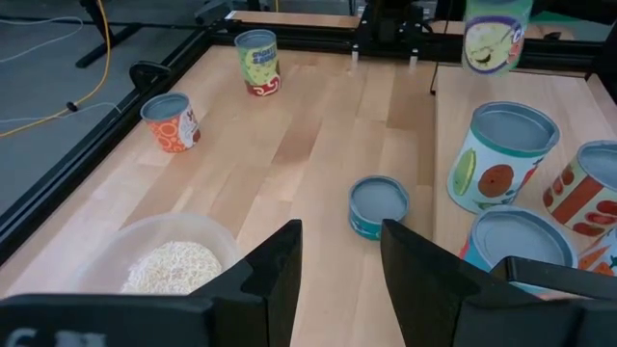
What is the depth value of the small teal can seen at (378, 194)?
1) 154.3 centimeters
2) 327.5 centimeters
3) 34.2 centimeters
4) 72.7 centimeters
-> 3)
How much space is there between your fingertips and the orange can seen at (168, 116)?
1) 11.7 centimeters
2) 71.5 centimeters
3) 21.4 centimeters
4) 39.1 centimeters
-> 4)
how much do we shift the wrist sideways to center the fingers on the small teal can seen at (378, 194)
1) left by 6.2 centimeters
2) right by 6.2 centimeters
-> 2)
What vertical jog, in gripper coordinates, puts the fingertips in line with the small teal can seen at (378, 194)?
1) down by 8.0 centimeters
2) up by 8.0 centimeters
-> 1)
